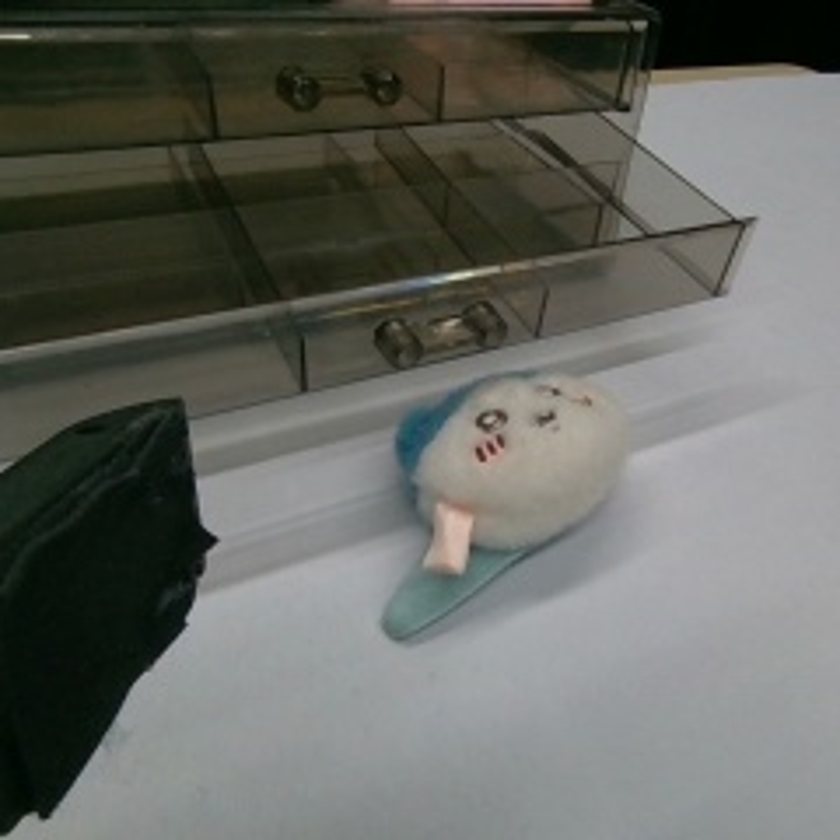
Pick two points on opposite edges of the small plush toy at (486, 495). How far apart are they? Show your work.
True span: about 4.9 cm
Endpoints: (425, 408), (527, 554)
Span in pixels = sqrt((527 - 425)^2 + (554 - 408)^2) = 178 px
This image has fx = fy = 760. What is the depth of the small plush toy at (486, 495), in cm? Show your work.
Distance from the camera = focal length * true span / span in pixels = 760 * 4.9 / 178 = 20.9 cm
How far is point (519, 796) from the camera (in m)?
0.157
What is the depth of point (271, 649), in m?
0.175
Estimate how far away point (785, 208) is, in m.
0.408
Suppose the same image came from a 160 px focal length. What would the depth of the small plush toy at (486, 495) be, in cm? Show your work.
Distance from the camera = focal length * true span / span in pixels = 160 * 4.9 / 178 = 4.4 cm
